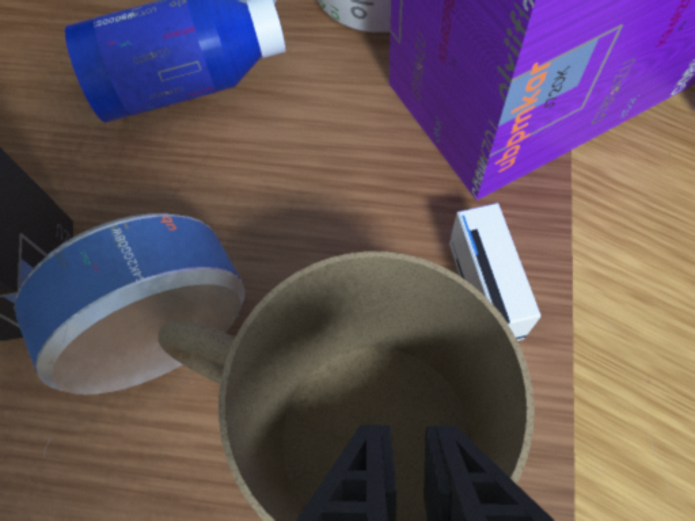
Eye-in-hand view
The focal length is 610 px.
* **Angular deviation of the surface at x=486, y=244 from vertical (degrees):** 90
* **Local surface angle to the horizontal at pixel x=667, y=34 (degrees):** 90
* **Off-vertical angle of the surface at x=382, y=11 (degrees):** 0
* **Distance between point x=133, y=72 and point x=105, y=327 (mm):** 149
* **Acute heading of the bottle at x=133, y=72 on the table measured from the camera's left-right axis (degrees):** 17
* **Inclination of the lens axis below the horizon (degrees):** 66
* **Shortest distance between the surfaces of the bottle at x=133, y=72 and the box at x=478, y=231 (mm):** 137
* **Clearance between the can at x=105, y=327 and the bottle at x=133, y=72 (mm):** 96
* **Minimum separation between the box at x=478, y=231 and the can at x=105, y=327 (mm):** 98
